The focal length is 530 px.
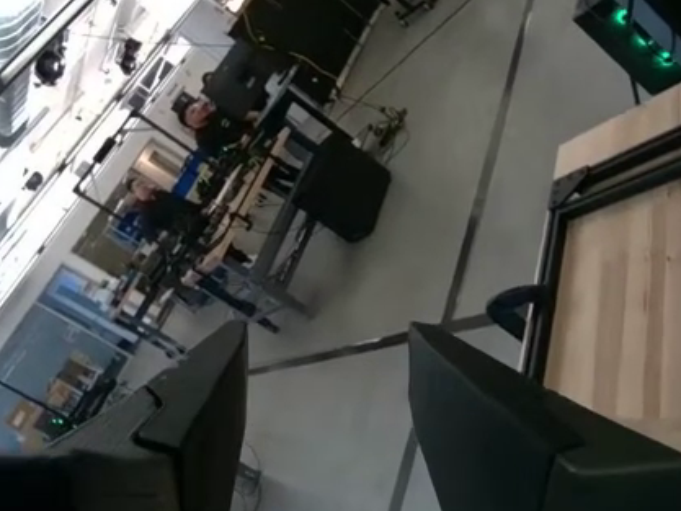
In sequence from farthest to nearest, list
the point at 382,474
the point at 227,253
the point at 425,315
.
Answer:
the point at 227,253 → the point at 425,315 → the point at 382,474

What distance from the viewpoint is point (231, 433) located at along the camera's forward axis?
3.24 inches

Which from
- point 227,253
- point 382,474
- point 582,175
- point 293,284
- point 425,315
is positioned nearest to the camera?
point 582,175

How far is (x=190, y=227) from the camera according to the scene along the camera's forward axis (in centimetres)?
416.8

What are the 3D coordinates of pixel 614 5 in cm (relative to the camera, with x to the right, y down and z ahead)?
(97.8, -89.8, 199.0)

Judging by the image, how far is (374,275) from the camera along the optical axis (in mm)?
3556

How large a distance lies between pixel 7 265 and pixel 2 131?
1.125 m

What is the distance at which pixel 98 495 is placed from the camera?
0.114 feet

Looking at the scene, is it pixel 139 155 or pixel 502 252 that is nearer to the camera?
pixel 502 252

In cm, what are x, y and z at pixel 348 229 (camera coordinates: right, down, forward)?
(5.1, -19.8, 403.5)

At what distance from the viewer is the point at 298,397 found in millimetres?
3396

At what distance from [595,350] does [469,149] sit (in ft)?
9.841

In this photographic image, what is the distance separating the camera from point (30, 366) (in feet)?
13.203

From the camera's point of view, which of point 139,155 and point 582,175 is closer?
point 582,175

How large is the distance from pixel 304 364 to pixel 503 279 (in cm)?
164.6

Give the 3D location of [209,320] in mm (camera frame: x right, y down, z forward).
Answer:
(-1204, 599, 4765)

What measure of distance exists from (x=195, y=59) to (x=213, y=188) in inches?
55.39

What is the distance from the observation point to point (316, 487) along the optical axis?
265.3cm

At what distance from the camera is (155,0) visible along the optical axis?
4732mm

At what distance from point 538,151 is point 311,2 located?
344.3 cm

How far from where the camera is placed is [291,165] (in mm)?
4382

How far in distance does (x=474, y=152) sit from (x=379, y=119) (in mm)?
1738

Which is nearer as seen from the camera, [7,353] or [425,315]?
[425,315]
